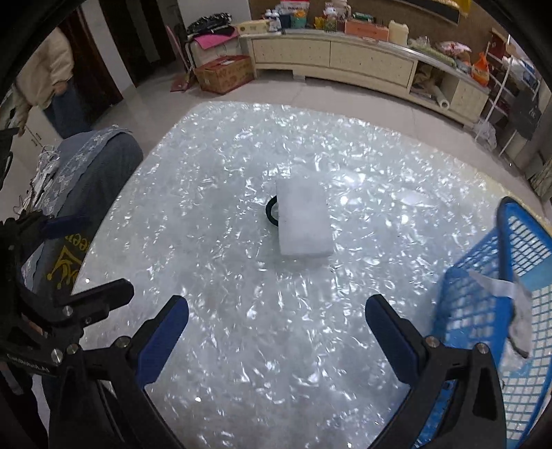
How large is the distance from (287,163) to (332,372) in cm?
27.6

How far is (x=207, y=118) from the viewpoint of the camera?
375 millimetres

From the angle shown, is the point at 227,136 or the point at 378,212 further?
the point at 227,136

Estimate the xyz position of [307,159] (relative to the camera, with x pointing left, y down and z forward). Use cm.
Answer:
(-4.4, -11.3, 29.9)

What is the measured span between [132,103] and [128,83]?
0.755 metres

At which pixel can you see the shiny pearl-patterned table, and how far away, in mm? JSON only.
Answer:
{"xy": [224, 155], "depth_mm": 318}

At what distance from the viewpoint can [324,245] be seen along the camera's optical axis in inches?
8.67

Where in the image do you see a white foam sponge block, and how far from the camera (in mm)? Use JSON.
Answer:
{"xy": [304, 218], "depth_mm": 229}

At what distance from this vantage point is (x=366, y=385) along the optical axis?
0.549 ft

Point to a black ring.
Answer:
(268, 212)

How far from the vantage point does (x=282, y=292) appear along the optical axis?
8.72 inches

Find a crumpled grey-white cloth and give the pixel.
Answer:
[514,318]

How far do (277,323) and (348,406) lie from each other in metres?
0.125

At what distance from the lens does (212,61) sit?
3.808 ft

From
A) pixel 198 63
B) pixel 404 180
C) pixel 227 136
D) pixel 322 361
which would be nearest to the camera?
pixel 322 361

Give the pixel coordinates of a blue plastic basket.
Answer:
(520, 273)

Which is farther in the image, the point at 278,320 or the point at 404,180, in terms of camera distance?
the point at 404,180

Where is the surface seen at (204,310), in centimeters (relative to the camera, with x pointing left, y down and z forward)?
(8.3, 8.5, 21.9)

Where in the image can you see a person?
[45,79]

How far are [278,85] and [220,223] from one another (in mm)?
1385

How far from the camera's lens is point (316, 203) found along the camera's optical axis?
234 millimetres

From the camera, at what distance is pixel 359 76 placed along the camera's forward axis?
1.031 m

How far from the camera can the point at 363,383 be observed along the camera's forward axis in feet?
0.554
